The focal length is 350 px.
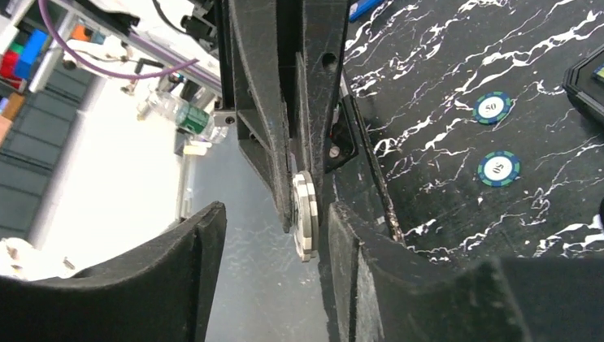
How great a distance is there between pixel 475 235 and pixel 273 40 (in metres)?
0.303

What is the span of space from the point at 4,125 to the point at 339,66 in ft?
8.699

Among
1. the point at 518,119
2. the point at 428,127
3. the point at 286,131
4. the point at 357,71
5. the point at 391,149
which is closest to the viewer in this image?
the point at 286,131

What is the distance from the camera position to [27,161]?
2.116 metres

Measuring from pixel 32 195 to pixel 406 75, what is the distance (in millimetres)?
2405

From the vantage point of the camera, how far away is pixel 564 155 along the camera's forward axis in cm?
33.2

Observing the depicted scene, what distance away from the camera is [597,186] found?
307mm

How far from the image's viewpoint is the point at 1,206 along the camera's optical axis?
1986 mm

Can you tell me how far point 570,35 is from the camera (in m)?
0.369

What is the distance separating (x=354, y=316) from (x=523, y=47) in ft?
1.410

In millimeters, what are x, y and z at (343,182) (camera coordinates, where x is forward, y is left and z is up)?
(529, -61, -17)

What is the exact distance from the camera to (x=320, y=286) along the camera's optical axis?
482mm

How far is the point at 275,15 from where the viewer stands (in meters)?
0.173

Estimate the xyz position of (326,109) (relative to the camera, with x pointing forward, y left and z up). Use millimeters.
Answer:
(170, -12, 30)

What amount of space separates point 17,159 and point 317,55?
8.521ft

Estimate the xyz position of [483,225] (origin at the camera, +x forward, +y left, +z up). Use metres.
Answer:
(0.361, -0.184, -0.055)

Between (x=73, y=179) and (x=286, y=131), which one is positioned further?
(x=73, y=179)

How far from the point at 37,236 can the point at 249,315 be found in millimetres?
1922

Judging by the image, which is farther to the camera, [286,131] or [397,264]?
[286,131]

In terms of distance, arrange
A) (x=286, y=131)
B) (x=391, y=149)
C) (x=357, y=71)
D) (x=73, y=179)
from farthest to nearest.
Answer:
(x=73, y=179), (x=357, y=71), (x=391, y=149), (x=286, y=131)

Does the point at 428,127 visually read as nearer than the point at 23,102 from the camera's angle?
Yes

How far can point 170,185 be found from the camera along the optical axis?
1112 millimetres

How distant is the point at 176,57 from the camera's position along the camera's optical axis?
1.810 ft
